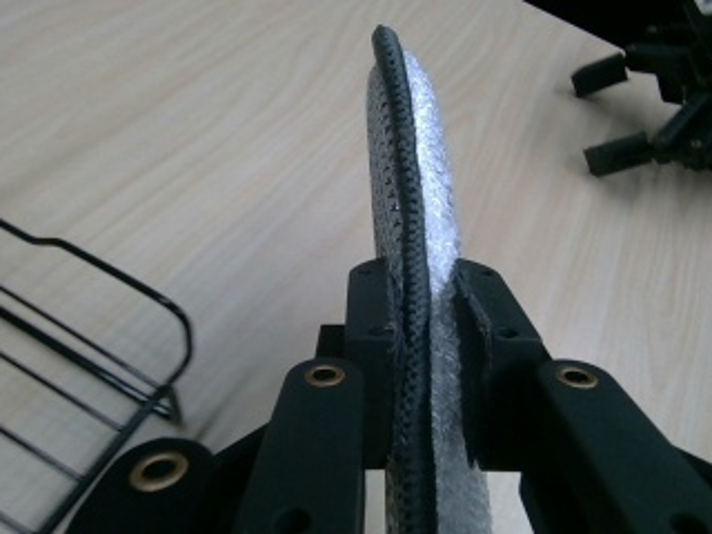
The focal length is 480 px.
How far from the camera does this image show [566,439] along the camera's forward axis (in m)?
0.059

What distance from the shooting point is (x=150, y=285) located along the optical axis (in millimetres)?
233

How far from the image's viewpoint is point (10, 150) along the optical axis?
0.261m

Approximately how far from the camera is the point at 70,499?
0.179 m

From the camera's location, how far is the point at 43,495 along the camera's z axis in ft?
0.588

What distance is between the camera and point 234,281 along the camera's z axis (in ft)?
0.795

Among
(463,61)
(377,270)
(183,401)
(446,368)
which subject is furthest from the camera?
(463,61)

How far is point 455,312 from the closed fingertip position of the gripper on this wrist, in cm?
1.9

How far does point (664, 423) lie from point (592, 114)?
0.261 meters

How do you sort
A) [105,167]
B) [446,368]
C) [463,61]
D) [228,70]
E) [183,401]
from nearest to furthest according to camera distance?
[446,368] < [183,401] < [105,167] < [228,70] < [463,61]

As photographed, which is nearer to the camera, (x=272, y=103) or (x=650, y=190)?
(x=272, y=103)

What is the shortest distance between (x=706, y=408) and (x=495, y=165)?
0.632 feet

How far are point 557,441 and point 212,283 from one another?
203 mm

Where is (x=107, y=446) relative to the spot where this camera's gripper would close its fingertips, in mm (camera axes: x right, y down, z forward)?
(-111, 62, 79)

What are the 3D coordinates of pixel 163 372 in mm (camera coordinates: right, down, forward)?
(-83, 45, 211)

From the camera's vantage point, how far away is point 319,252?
0.262 m

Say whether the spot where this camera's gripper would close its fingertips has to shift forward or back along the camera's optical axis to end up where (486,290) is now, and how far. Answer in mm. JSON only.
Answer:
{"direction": "back", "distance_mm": 22}

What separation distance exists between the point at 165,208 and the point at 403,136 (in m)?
0.182

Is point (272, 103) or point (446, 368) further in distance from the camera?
point (272, 103)

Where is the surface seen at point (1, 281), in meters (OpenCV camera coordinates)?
(-0.158, 0.006, 0.221)

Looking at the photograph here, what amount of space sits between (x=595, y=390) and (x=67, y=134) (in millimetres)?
299

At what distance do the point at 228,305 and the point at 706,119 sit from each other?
0.317 m

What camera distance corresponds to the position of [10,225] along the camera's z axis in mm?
235

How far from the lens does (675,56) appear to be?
332 mm

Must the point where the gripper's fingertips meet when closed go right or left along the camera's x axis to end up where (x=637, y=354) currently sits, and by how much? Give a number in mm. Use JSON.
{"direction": "right", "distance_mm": 144}

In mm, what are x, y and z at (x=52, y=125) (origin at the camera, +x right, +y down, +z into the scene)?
(-169, -79, 276)
